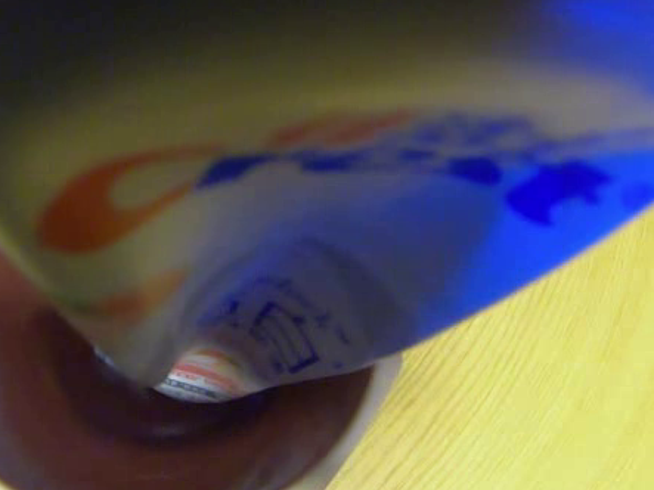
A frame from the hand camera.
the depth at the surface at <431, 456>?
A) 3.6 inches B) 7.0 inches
B)
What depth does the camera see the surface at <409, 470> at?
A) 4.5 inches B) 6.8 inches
B)
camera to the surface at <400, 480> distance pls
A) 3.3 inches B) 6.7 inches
B)
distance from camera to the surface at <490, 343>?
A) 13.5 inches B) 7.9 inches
B)
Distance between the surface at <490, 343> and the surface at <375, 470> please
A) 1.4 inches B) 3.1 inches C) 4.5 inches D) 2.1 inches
B)
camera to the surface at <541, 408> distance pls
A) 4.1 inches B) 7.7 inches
B)
